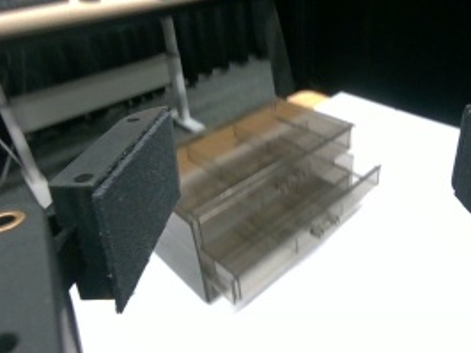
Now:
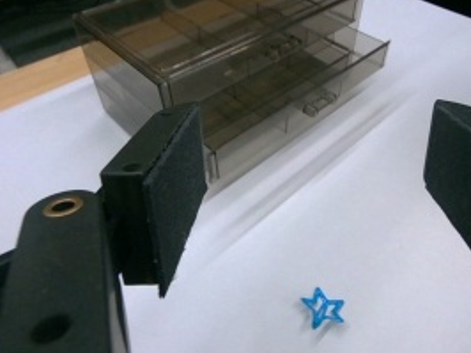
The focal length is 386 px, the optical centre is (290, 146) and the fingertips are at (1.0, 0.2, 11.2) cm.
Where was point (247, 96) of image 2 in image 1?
[261, 220]
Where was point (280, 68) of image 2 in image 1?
[290, 193]
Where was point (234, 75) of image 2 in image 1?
[251, 205]
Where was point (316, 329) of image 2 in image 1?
out of view
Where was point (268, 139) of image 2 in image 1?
[281, 259]
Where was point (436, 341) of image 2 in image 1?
out of view
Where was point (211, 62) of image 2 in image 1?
[233, 202]
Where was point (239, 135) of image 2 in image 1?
[259, 260]
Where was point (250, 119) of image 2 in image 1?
[267, 243]
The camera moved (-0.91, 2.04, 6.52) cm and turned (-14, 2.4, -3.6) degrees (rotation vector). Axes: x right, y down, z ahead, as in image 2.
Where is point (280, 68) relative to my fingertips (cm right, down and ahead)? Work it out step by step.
In image 1: (290, 193)
Lens distortion: small
With the camera's turn undone = (290, 193) rotated by (14, -2.4, 3.6) degrees = (274, 98)
Shift in y = 98 − 68 = 30 px
Pixels from centre = 98 − 146 = -48 px
Depth = (focal length × move down − pixels from centre × move ahead) ÷ shift = (386 × 2.04 − (-48) × 6.52) ÷ 30 = (787.44 − (-312.96)) ÷ 30 = 1100.4 ÷ 30 = 36.7 cm
Right of the camera = (x − centre x) × depth ÷ focal length = (280 − 290) × 36.7 ÷ 386 = -1.0 cm
Down from the camera = (y − centre y) × depth ÷ focal length = (68 − 146) × 36.7 ÷ 386 = -7.4 cm
Offset = (right, down, depth) − fingertips = (-1.0, -7.4, 36.7) − (1.0, 0.2, 11.2) = (-2.0, -7.6, 25.5) cm
Is that point where the fingertips would close? no
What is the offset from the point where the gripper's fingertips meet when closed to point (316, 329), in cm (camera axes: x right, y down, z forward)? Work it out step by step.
In image 1: out of view, so can't triangulate
Depth by eye ≈ 24.5 cm
Right of the camera = (x − centre x) × depth ÷ focal length = (316 − 290) × 24.5 ÷ 386 = 1.7 cm
Down from the camera = (y − centre y) × depth ÷ focal length = (329 − 146) × 24.5 ÷ 386 = 11.6 cm
Offset = (right, down, depth) − fingertips = (1.7, 11.6, 24.5) − (1.0, 0.2, 11.2) = (0.7, 11.4, 13.3) cm
Is that point where the fingertips would close? no
